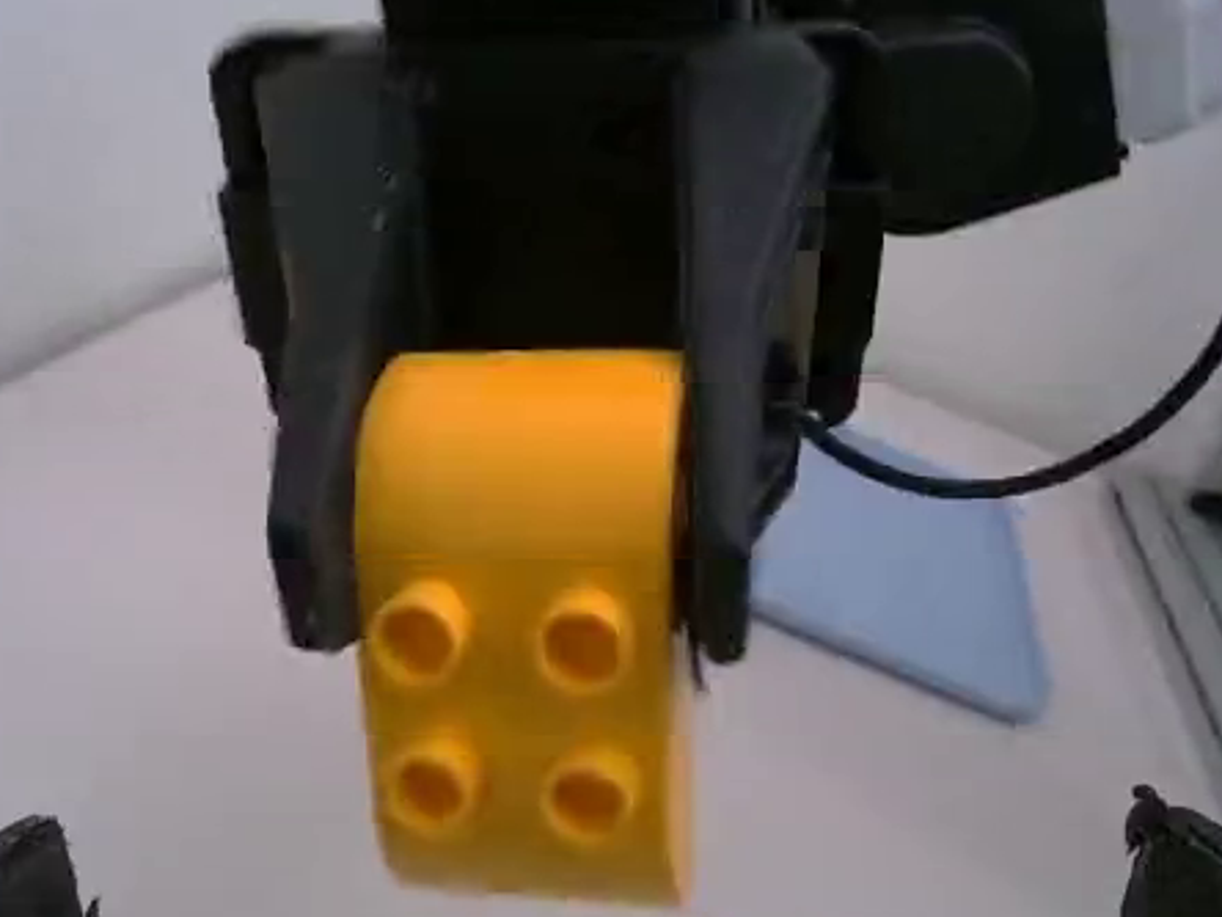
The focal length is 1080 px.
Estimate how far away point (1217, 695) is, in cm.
62.8
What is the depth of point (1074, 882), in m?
0.486
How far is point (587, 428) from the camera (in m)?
0.100
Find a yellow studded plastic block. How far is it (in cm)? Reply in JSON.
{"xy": [524, 692], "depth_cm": 10.0}
